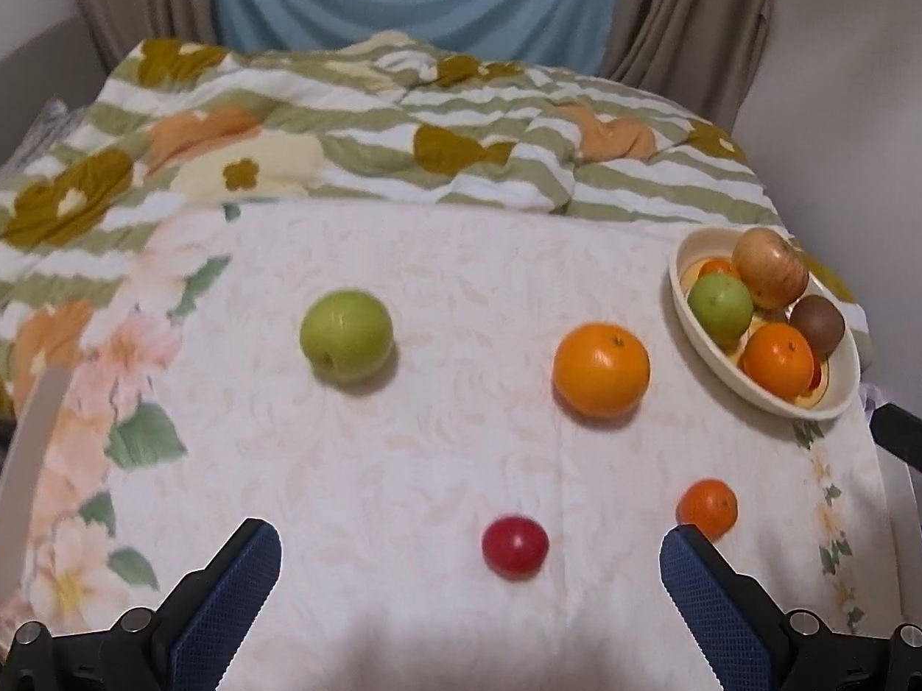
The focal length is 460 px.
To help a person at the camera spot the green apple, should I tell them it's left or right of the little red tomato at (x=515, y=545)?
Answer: left
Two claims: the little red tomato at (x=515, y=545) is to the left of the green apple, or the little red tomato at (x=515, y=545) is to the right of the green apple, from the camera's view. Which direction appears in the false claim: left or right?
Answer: left
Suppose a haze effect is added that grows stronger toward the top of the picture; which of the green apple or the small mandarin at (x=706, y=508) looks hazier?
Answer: the green apple
